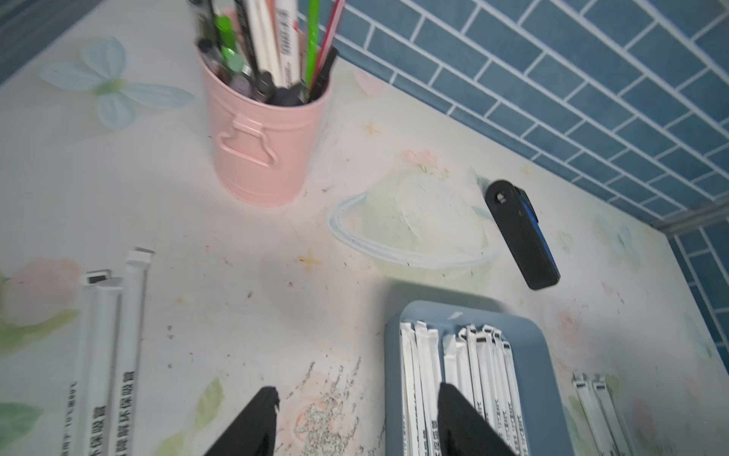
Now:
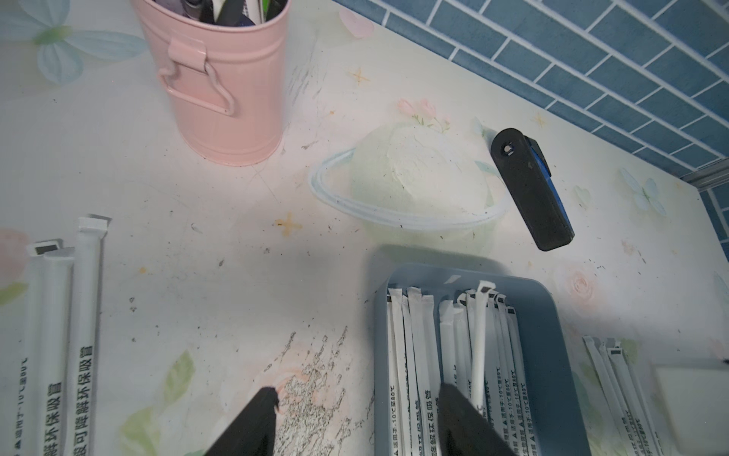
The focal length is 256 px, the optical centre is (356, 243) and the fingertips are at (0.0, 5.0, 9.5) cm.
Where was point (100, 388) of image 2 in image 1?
[139, 412]
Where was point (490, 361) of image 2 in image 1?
[489, 393]
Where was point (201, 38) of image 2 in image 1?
[261, 114]
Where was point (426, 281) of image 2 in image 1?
[432, 317]
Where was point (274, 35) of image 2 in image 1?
[315, 111]
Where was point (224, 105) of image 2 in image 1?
[269, 161]
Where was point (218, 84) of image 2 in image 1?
[268, 147]
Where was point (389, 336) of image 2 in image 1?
[401, 367]
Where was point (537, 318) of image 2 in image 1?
[530, 353]
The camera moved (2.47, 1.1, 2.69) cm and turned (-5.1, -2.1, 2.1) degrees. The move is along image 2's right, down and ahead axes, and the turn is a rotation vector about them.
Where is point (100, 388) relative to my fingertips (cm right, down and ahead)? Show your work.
Same point in image 1: (139, 412)
Lens distortion: small
Without the rotation = (139, 412) rotated by (5.1, 2.1, -2.1) degrees = (171, 384)
Parallax in x = 171 − 100 = 71 px
Pixels from centre = 171 − 356 = -185 px
Depth = (focal length × move right − pixels from centre × move ahead) / parallax = (256 × 2.47 − (-185) × 2.69) / 71 = (632.32 − (-497.65)) / 71 = 1129.97 / 71 = 15.9 cm
Right of the camera ≈ -16.0 cm
Down from the camera ≈ 8.4 cm
Offset = (right, down, depth) − fingertips = (-16.0, 8.4, 15.9) − (0.0, 5.0, 9.5) = (-16.0, 3.4, 6.4) cm
If I closed now, would that point be between the fingertips? no
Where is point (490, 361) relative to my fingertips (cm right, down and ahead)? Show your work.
Same point in image 1: (489, 393)
Lens distortion: small
Without the rotation = (489, 393) rotated by (5.1, 2.1, -2.1) degrees = (500, 362)
Parallax in x = 500 − 490 = 10 px
Pixels from centre = 500 − 356 = 144 px
Depth = (focal length × move right − pixels from centre × move ahead) / parallax = (256 × 2.47 − 144 × 2.69) / 10 = (632.32 − 387.36) / 10 = 244.96 / 10 = 24.5 cm
Right of the camera ≈ 12.9 cm
Down from the camera ≈ 10.5 cm
Offset = (right, down, depth) − fingertips = (12.9, 10.5, 24.5) − (0.0, 5.0, 9.5) = (12.9, 5.5, 15.0) cm
If I closed now, would that point be between the fingertips? no
